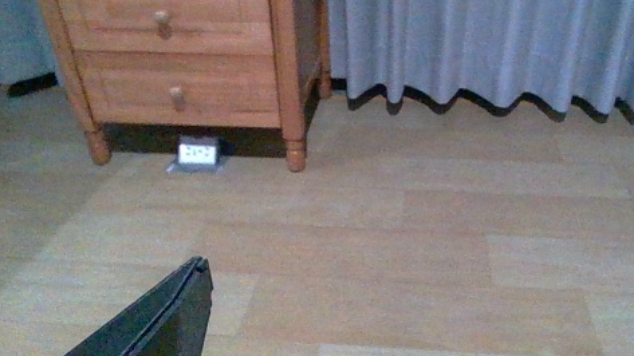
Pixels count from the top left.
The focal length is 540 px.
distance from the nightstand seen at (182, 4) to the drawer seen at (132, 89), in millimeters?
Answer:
roughly 199 mm
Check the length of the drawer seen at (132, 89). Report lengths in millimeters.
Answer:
roughly 359 mm
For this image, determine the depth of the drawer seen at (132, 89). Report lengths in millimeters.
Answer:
roughly 974 mm
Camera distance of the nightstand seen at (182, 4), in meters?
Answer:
roughly 0.890 m
